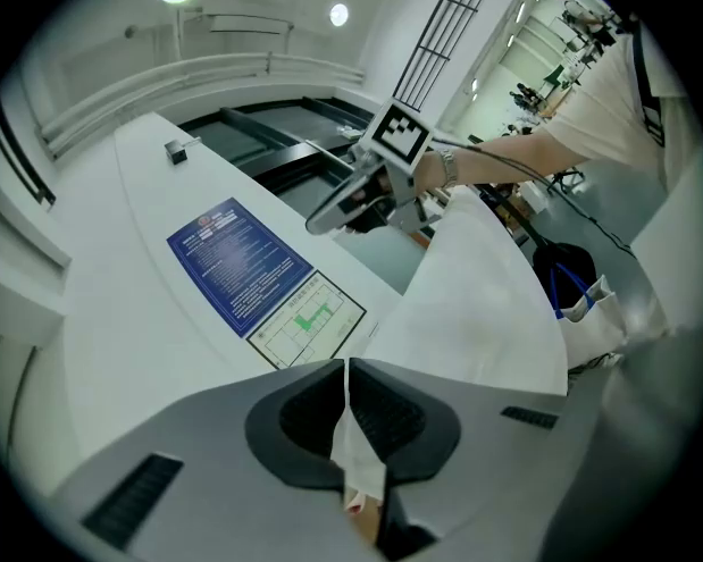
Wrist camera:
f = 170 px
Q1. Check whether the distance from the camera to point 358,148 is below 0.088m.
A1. No.

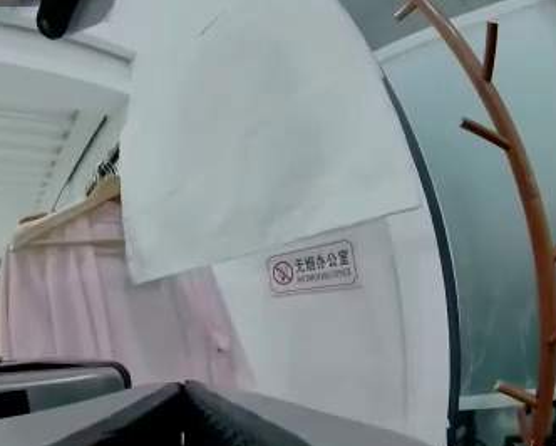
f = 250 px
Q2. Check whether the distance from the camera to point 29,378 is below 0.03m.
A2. No.

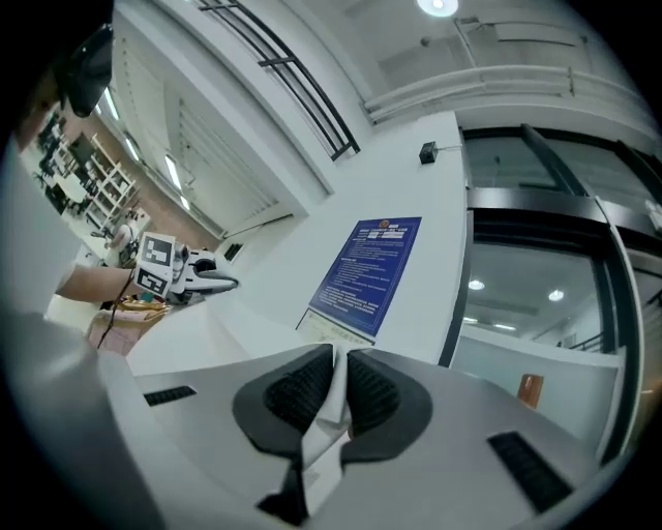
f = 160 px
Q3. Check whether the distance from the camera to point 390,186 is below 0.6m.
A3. No.

